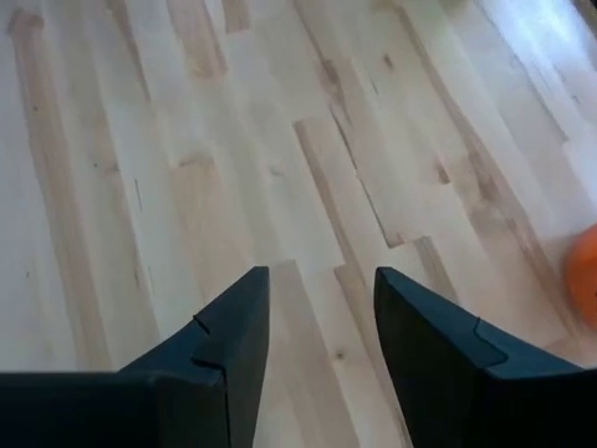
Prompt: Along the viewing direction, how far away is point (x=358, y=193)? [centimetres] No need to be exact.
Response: 40 centimeters

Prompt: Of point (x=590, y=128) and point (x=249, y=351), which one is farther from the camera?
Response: Point (x=590, y=128)

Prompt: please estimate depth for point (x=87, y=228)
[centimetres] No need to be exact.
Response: 37 centimeters

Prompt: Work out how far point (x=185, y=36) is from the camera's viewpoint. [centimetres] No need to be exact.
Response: 44 centimeters

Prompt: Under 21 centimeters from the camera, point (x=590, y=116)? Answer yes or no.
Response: No

